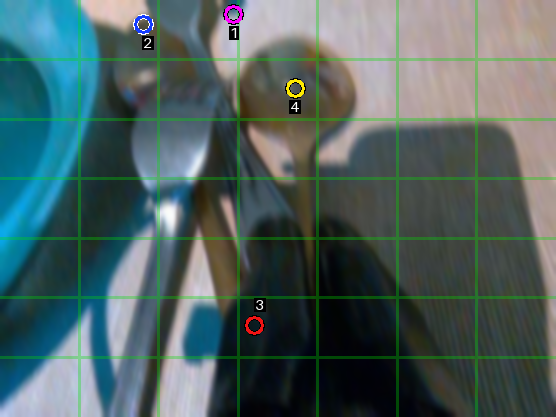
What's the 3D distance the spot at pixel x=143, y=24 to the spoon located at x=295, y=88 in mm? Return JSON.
{"result_mm": 70}
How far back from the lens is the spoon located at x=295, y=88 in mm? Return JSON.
{"result_mm": 121}
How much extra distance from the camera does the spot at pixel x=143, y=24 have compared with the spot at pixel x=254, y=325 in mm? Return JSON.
{"result_mm": 77}
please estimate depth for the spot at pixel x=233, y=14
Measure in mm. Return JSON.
{"result_mm": 153}
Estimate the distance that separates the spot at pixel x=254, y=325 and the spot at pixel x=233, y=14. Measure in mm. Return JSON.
{"result_mm": 140}
